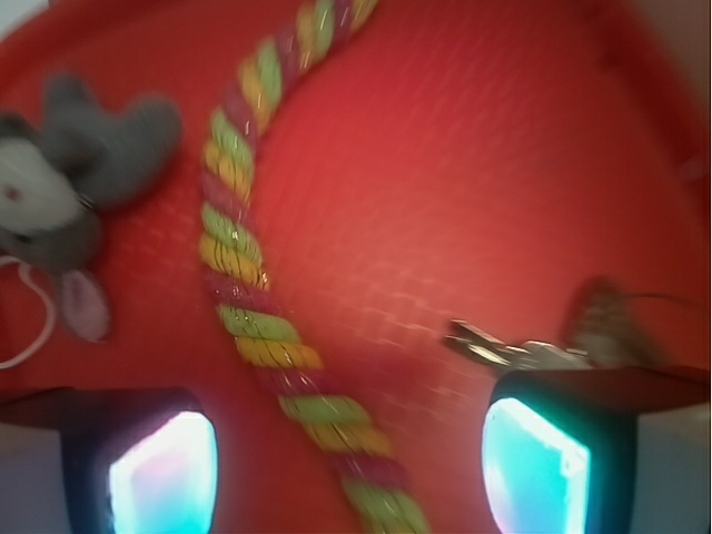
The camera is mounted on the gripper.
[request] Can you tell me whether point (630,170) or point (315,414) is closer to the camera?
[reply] Point (315,414)
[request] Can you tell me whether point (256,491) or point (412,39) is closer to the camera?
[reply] Point (256,491)
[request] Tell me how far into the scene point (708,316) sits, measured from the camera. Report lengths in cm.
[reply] Around 13.4 cm
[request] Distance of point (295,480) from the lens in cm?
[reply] Around 11.8 cm
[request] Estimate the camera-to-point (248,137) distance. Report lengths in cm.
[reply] Around 12.3 cm
